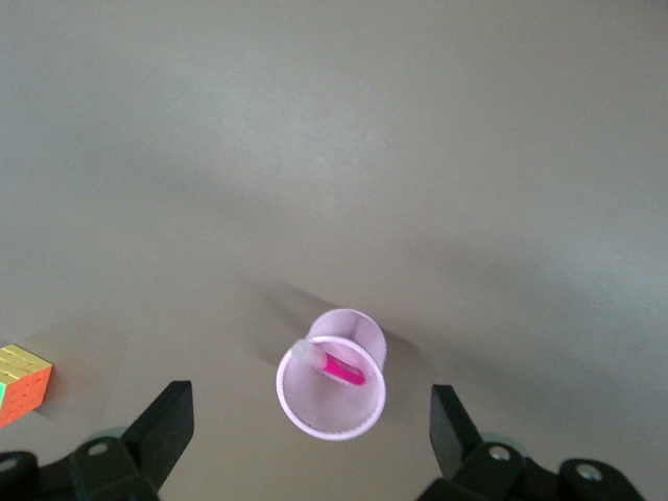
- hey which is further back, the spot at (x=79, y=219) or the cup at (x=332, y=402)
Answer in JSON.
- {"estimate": "spot at (x=79, y=219)"}
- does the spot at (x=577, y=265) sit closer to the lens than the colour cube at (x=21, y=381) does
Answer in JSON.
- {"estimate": true}
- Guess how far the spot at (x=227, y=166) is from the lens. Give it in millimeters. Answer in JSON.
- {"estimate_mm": 415}
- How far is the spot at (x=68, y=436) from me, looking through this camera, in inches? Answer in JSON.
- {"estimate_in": 19.5}
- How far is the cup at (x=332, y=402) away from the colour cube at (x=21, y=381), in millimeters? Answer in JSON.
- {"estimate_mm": 356}
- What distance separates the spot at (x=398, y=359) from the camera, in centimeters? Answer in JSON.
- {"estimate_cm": 41.2}
